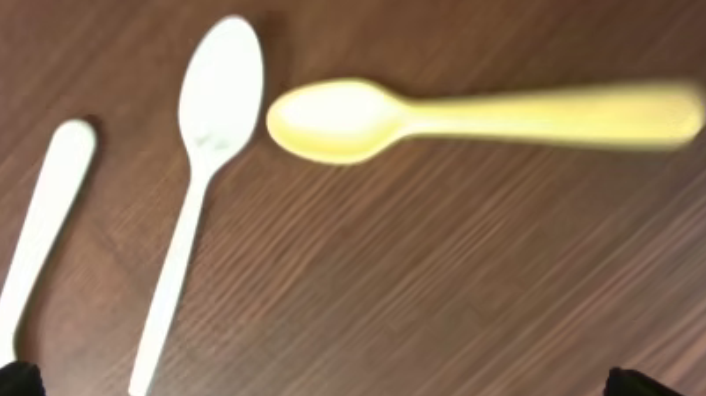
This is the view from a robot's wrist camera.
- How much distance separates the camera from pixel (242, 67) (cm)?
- ~24 cm.
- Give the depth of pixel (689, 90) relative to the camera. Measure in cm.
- ~21 cm.
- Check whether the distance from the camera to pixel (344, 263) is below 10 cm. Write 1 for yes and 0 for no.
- 0
